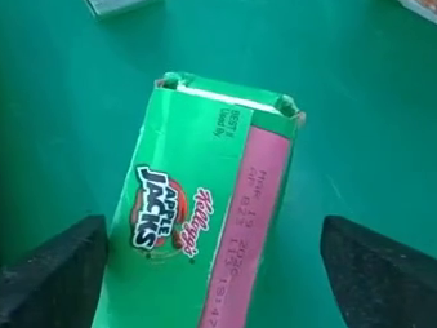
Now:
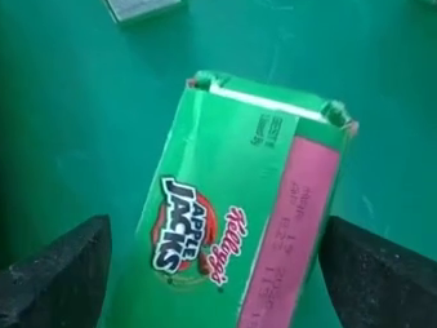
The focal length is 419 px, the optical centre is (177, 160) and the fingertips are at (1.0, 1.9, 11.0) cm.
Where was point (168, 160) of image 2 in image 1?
[142, 150]
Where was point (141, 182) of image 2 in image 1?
[118, 166]
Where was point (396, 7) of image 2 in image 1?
[359, 1]
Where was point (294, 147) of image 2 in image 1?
[250, 136]
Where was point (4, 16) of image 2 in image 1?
out of view
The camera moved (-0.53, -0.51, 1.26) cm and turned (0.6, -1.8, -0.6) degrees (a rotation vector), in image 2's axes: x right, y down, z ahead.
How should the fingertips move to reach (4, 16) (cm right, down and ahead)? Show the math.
In image 1: out of view, so can't triangulate
Depth ≈ 24.7 cm
Right of the camera = (x − centre x) × depth ÷ focal length = (4 − 177) × 24.7 ÷ 419 = -10.2 cm
Down from the camera = (y − centre y) × depth ÷ focal length = (16 − 160) × 24.7 ÷ 419 = -8.5 cm
From the fingertips = (right, down, depth) − fingertips = (-10.2, -8.5, 24.7) − (1.0, 1.9, 11.0) = (-11.2, -10.4, 13.7) cm
Between the fingers? no
